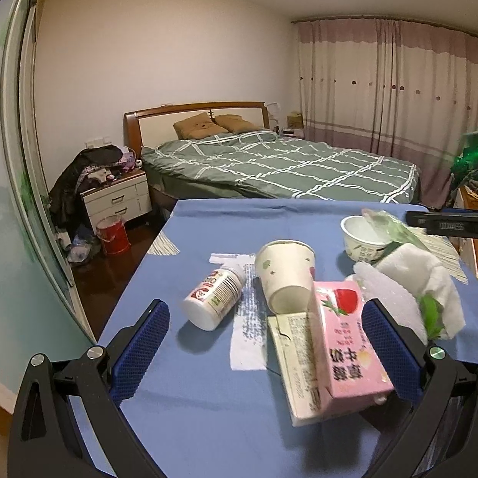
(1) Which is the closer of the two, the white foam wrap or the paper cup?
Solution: Comparing the white foam wrap with the paper cup, the nearer to the camera is the white foam wrap.
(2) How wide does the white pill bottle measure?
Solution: For the white pill bottle, the width is 0.045 m.
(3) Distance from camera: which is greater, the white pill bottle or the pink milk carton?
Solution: When the white pill bottle and the pink milk carton are compared by camera distance, the farther is the white pill bottle.
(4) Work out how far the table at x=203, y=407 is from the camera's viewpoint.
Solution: The table lies at roughly 0.175 m from the camera.
